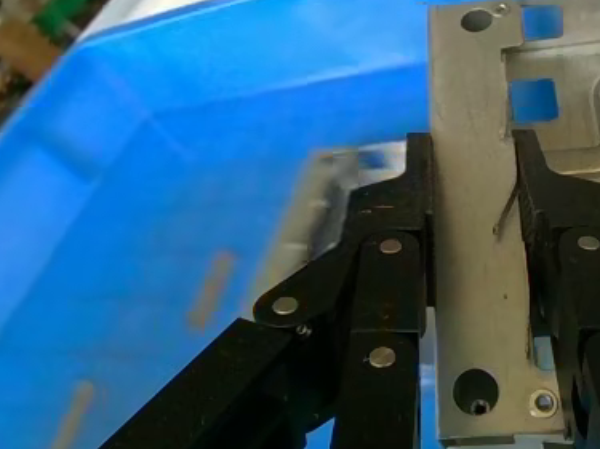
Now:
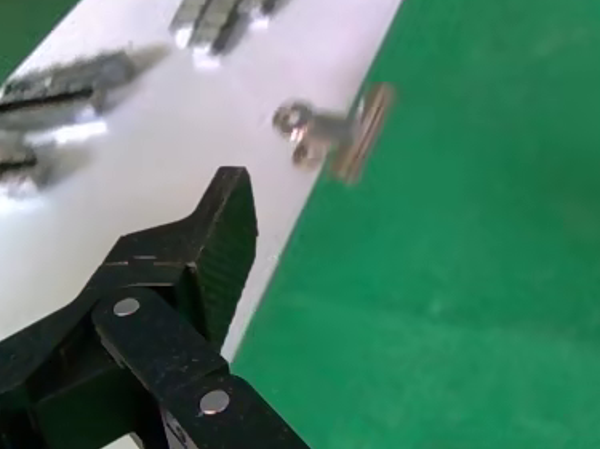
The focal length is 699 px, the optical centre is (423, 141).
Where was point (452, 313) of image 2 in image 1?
out of view
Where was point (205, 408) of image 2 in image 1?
on the gripper
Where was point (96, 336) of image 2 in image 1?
on the gripper
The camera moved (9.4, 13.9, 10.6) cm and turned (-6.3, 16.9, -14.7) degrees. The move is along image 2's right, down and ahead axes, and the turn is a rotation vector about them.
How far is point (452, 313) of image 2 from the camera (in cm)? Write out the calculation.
Match in image 1: out of view, so can't triangulate
Depth ~ 31.5 cm
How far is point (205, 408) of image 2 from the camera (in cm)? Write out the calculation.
Match in image 1: it moves with the camera, so can't triangulate
Depth ~ 8.8 cm
